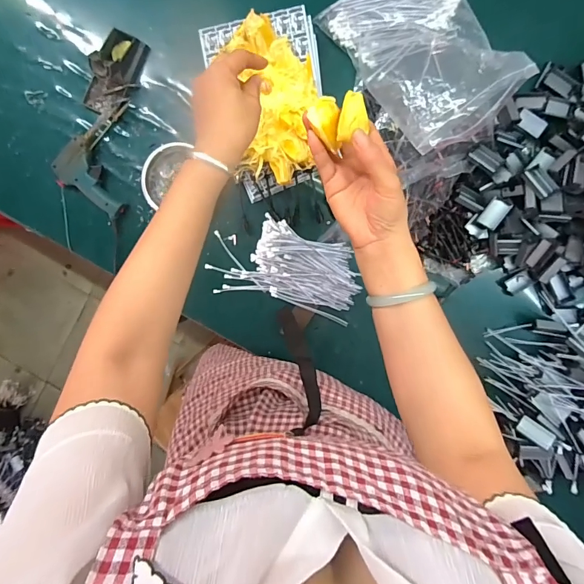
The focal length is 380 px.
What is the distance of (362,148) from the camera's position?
332mm

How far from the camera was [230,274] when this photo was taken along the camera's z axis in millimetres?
703

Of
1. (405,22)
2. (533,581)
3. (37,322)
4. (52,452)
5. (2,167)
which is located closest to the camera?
(533,581)

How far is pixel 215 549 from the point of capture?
22.8 cm

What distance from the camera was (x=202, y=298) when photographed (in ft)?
2.344

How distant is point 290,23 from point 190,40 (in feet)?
0.657

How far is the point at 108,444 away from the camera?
0.889 feet

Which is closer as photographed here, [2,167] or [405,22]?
[405,22]

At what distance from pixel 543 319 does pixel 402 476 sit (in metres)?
0.581

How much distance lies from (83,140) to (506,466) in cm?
74.1

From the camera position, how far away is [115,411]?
295 mm

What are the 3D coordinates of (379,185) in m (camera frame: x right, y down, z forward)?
(0.079, -0.101, 0.349)

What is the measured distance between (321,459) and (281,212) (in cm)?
46.5

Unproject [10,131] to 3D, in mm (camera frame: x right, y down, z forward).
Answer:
(-534, -305, 642)

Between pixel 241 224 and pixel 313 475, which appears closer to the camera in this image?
pixel 313 475

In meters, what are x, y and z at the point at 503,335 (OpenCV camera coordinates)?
(0.373, 0.068, 0.742)

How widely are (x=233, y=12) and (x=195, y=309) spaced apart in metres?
0.582

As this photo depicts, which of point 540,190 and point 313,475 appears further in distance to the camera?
point 540,190

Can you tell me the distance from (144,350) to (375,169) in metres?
0.264

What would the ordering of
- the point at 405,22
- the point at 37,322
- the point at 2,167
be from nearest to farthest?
1. the point at 405,22
2. the point at 2,167
3. the point at 37,322

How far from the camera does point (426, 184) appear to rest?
617mm

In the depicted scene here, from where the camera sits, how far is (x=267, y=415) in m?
0.499

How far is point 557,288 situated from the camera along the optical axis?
697mm
